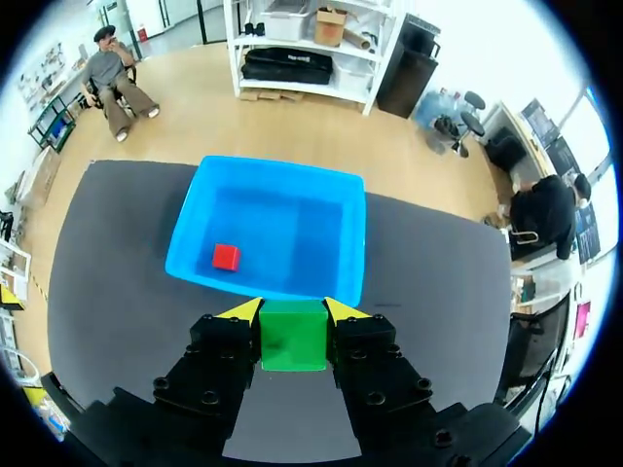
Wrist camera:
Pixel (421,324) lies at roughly 0.3 m from the camera.
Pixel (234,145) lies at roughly 1.3 m from the camera.
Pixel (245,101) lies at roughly 1.5 m from the camera.
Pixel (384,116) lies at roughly 1.5 m from the camera.
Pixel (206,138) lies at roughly 1.3 m from the camera.
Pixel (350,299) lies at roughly 0.2 m from the camera.
